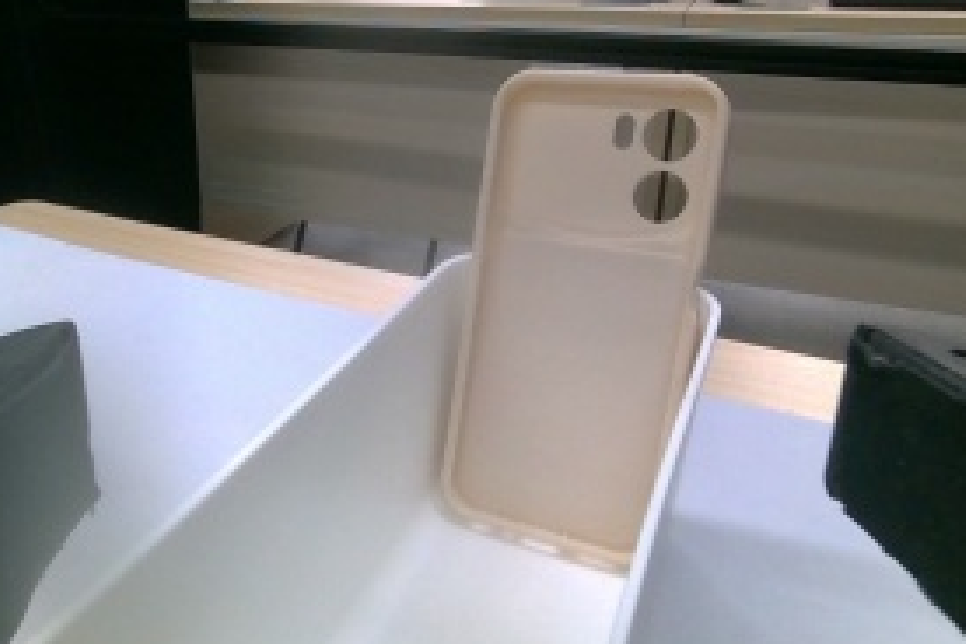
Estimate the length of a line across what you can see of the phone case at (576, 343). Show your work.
Physical span ≈ 17.2 cm
Opposite edges: (547, 548), (616, 70)
Span in pixels = √((616 − 547)² + (548 − 70)²) = 483 px
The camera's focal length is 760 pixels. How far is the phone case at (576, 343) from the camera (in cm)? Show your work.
Distance from the camera = focal length × physical span / span in pixels = 760 × 17.2 / 483 = 27.1 cm
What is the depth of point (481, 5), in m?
1.453
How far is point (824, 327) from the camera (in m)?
1.421
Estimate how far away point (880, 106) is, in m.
1.219
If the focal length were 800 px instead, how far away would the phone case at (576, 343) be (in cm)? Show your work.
Distance from the camera = focal length × physical span / span in pixels = 800 × 17.2 / 483 = 28.5 cm
